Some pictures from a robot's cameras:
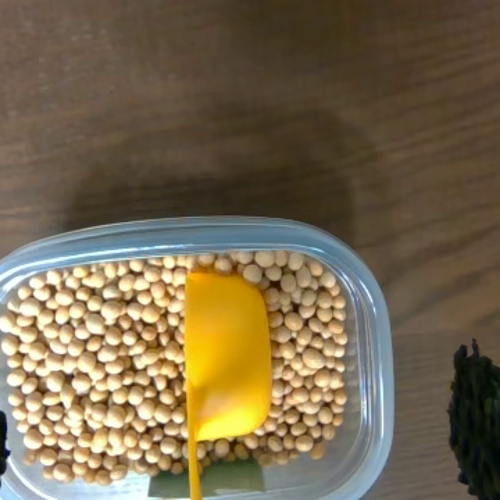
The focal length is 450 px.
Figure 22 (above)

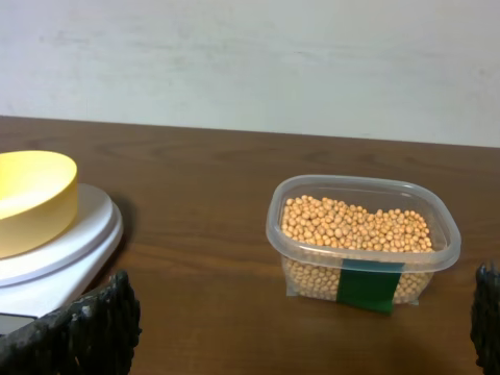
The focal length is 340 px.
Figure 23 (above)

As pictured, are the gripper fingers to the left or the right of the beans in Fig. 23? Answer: left
